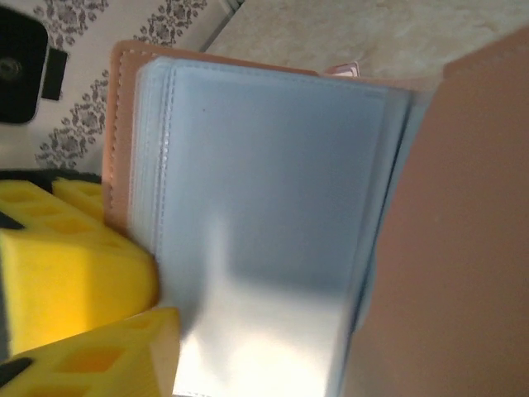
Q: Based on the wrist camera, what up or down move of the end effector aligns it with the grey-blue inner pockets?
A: 1.4 inches up.
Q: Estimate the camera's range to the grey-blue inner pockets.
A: About 3.2 inches.
